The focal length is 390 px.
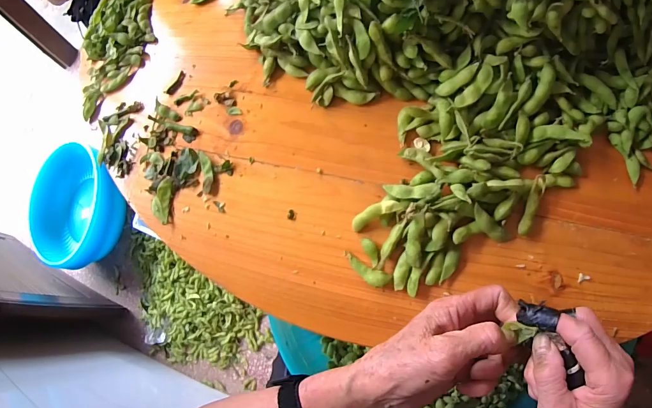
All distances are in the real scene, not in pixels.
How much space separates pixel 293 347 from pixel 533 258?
24.9cm

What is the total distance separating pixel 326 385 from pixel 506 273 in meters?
0.17

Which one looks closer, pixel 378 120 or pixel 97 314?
pixel 378 120

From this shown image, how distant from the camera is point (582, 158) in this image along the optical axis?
0.30m

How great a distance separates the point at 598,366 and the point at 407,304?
0.16 metres

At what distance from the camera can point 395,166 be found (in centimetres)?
33.8

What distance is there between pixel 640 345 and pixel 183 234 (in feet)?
3.88

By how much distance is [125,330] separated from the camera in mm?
1150

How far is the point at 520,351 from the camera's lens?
9.48 inches

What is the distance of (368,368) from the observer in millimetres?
249

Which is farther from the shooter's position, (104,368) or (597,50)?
(104,368)

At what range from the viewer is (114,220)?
1.14 metres

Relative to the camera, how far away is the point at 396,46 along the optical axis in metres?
0.32

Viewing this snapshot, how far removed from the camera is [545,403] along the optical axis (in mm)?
200

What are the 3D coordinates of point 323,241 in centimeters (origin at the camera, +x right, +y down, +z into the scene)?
(-0.3, 3.2, 33.5)

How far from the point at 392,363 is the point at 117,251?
1.25 meters

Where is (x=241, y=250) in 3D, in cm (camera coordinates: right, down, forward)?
(-7.8, 4.2, 34.9)

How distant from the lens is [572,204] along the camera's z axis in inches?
11.72

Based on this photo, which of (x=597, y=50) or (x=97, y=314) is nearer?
(x=597, y=50)

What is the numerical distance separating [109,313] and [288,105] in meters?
1.18

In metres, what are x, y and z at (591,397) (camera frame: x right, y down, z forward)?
(0.161, 0.129, 0.185)
